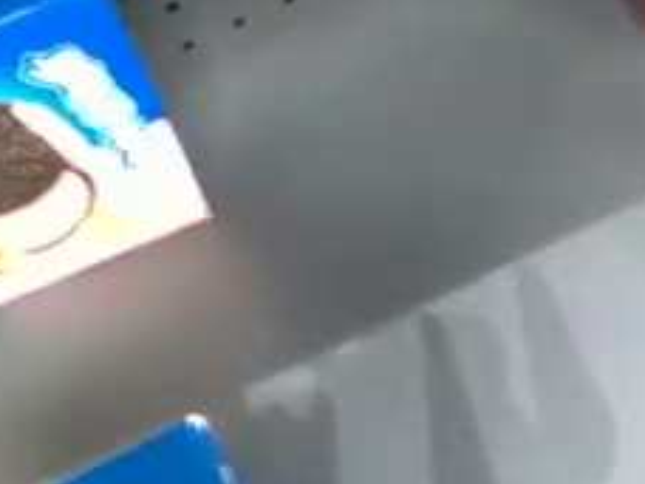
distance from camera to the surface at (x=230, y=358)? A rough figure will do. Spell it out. thirty-four centimetres
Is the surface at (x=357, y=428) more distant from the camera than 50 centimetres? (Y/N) N
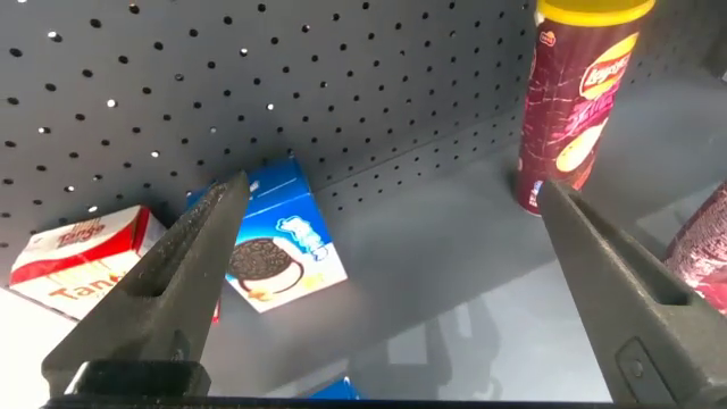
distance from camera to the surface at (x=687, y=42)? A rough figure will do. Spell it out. forty-four centimetres
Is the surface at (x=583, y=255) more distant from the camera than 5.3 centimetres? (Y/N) Y
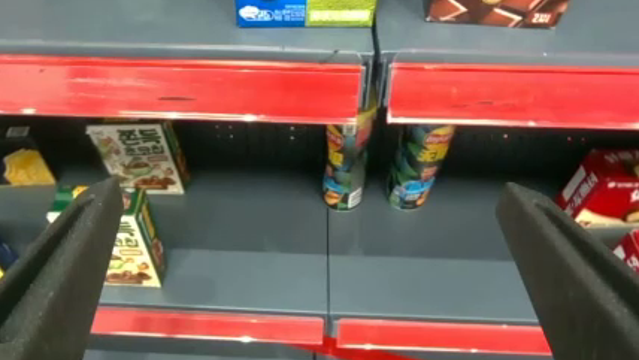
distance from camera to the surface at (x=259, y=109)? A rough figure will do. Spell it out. thirty-two centimetres
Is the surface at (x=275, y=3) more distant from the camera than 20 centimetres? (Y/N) Y
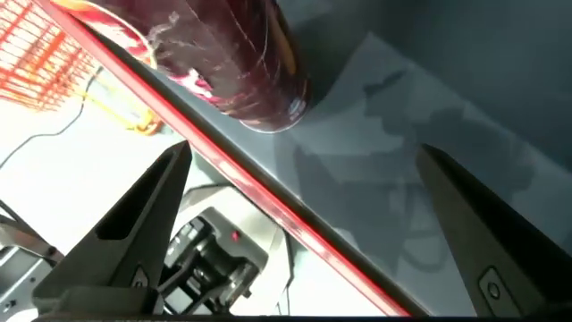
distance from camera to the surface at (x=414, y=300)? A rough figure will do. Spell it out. twenty-one centimetres
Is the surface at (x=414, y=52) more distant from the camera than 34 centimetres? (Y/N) N
